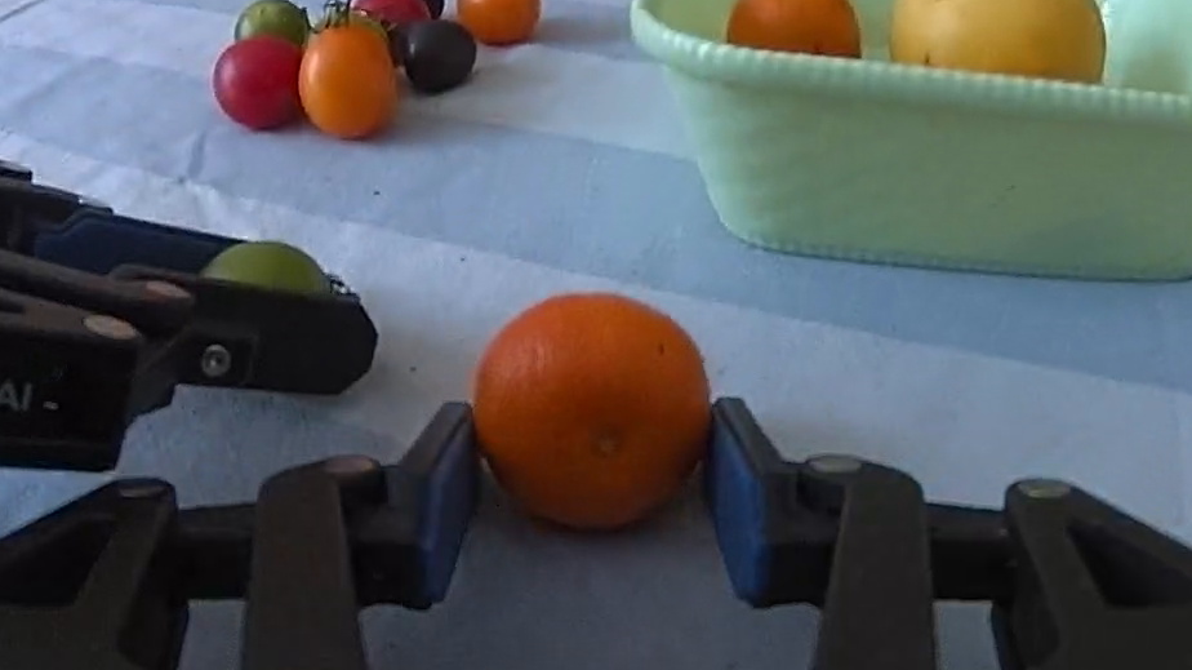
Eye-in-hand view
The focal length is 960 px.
the small orange fruit located at (591, 391) grip opening (cm) ... 3.2
sensor-to-pale green tray distance (cm) ... 17.7
